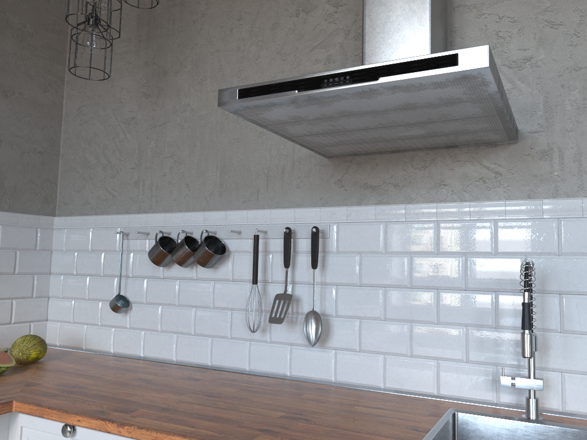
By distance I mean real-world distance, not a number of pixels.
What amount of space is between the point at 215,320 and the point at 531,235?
129 cm

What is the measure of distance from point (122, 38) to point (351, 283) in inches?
70.3

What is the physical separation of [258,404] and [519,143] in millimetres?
1208

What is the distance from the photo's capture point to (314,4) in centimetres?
213

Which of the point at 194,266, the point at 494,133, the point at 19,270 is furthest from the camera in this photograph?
the point at 19,270

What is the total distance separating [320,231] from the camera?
1923 mm

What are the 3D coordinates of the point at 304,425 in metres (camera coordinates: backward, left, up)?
(-1.37, 0.03, -0.56)

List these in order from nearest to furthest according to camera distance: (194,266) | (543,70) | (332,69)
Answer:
1. (543,70)
2. (332,69)
3. (194,266)

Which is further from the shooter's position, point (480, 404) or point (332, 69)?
point (332, 69)

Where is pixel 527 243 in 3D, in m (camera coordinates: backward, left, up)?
(-1.64, -0.68, -0.07)

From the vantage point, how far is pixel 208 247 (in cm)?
217

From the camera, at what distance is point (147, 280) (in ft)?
7.70

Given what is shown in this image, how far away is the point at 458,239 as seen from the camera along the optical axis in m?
1.73

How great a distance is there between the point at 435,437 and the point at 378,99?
897 mm

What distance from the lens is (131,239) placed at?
240 centimetres

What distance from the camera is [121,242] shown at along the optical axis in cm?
236

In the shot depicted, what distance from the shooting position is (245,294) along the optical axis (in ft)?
6.87

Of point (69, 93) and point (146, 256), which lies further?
point (69, 93)

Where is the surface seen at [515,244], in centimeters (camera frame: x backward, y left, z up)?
(-165, -65, -8)

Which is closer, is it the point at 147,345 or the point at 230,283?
the point at 230,283

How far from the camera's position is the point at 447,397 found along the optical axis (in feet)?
5.59

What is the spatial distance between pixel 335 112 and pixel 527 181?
0.73m

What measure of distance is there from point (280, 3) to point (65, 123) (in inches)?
54.7
